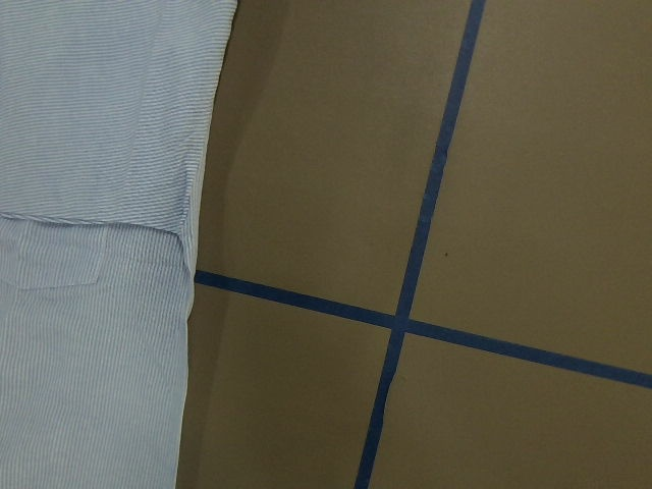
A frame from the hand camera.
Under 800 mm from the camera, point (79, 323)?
yes
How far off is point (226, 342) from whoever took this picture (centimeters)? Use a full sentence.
The distance from the camera to point (226, 342) is 34.4 cm.
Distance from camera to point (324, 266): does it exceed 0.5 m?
no
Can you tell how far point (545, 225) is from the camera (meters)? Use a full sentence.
Relative to the camera, point (545, 225) sits at a depth of 0.339 m.
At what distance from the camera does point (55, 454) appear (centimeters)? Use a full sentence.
Point (55, 454) appears at a camera distance of 34.1 cm.
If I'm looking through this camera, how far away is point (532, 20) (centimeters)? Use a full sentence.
The distance from the camera to point (532, 20) is 34.1 cm.
